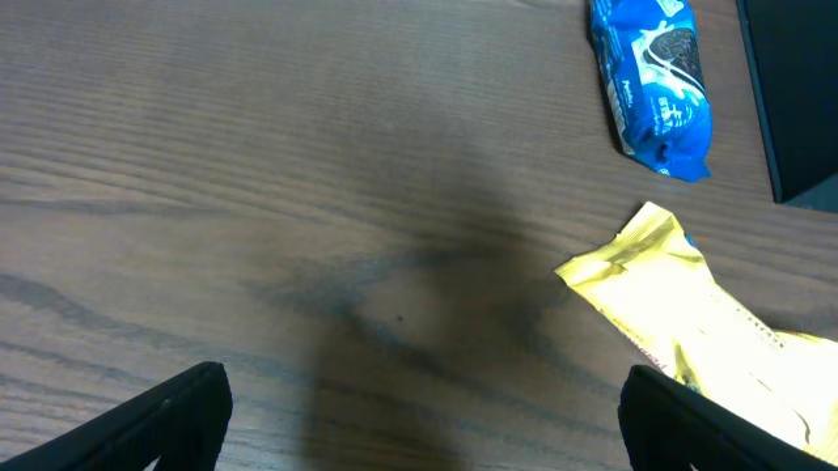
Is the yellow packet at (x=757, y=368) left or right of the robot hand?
right
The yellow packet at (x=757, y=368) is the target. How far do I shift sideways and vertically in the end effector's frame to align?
right 0.134 metres, down 0.048 metres
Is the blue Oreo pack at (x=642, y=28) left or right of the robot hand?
right
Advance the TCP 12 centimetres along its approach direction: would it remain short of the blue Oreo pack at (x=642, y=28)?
yes
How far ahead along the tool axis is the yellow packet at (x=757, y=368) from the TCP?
0.056 metres
